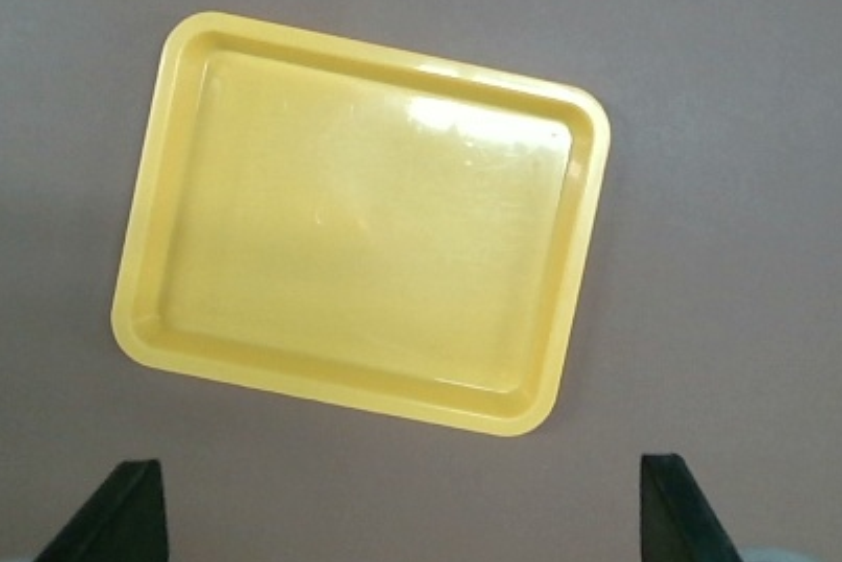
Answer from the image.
Q1. Please work out how wide the yellow tray is.
(1) 12.9 inches
(2) 7.8 inches
A1. 1

